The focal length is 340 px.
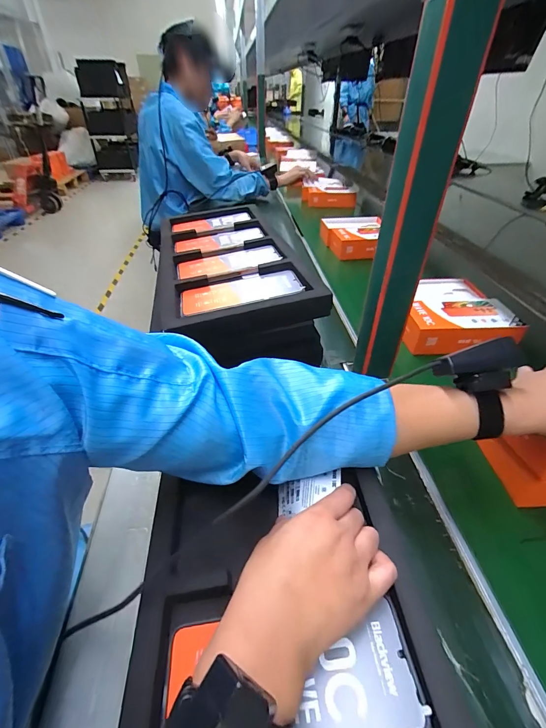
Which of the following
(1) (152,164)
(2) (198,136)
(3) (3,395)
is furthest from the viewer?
(1) (152,164)

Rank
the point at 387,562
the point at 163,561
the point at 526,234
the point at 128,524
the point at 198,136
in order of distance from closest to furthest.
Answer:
the point at 387,562 → the point at 163,561 → the point at 128,524 → the point at 526,234 → the point at 198,136

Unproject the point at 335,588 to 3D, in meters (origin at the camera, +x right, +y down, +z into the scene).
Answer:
(0.041, 0.147, 0.219)

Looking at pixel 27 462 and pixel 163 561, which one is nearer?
pixel 27 462

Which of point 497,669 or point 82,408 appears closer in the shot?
point 82,408

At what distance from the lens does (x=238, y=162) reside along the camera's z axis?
1.740m

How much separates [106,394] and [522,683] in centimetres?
39.0

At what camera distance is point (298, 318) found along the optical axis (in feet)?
1.470

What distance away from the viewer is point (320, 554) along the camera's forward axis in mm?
232

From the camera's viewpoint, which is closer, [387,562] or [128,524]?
[387,562]

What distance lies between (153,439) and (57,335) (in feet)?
0.304

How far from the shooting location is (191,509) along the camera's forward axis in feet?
1.144

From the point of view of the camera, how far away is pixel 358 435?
0.303 meters

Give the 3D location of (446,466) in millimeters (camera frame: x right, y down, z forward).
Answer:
(262, 154, 505)

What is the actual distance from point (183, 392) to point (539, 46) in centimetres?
182.1

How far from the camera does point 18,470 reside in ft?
0.586

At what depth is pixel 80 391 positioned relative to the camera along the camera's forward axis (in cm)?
21.2

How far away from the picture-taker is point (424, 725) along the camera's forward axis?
0.688ft

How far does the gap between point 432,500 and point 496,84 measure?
189.6 cm

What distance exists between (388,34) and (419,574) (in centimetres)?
285.6

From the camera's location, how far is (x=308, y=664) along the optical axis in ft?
0.627

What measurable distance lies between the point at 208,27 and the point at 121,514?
203.0 cm

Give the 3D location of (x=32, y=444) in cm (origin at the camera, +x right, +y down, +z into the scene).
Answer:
(-13.1, 4.4, 18.2)
